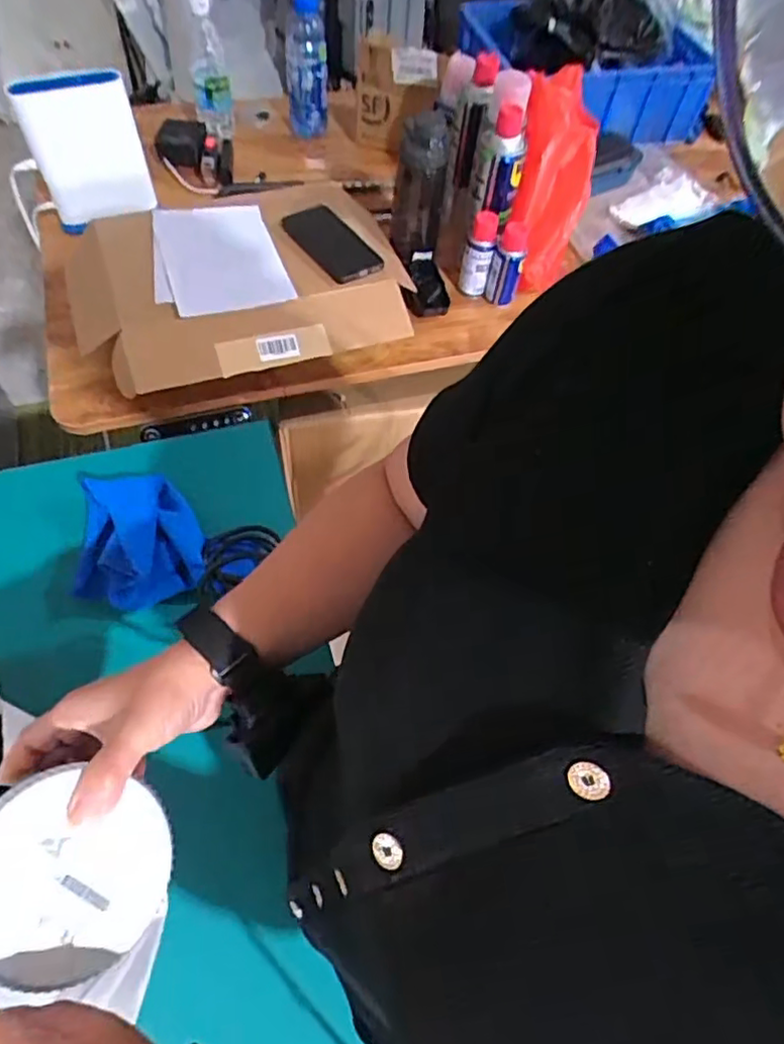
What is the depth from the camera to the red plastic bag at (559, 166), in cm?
89.8
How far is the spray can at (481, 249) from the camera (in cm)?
91.7
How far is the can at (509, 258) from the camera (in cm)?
91.1
